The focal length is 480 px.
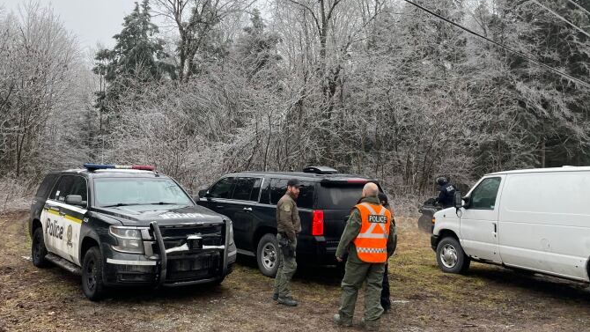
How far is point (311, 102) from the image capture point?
18504 mm

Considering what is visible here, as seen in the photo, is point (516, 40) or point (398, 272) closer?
point (398, 272)

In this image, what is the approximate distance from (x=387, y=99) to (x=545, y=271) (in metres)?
13.0

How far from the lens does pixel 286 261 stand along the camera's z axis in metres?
6.69

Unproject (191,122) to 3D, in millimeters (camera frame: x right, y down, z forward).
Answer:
(-4156, -1735, 19251)

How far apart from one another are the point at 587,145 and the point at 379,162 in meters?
12.3

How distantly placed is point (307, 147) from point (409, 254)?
8.31 metres

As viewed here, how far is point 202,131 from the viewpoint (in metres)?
19.2

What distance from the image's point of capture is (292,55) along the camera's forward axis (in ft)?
67.9

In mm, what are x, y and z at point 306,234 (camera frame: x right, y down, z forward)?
(181, 1054, 7438)

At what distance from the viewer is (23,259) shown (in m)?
9.18

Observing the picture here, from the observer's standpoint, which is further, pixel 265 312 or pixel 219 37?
pixel 219 37

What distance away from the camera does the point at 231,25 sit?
28.9 metres

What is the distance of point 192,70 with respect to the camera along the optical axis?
27.9 meters

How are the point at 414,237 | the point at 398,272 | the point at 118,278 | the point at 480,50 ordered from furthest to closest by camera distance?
the point at 480,50, the point at 414,237, the point at 398,272, the point at 118,278

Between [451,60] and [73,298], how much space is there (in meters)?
20.8

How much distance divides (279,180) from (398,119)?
12611mm

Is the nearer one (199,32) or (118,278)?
(118,278)

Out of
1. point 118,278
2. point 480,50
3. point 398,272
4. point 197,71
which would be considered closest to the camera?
point 118,278

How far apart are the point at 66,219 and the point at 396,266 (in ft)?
20.2

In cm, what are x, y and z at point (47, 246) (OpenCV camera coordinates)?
(-413, 134, 798)

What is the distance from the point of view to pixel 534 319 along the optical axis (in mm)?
6529

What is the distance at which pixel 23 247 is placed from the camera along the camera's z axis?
10.5 metres
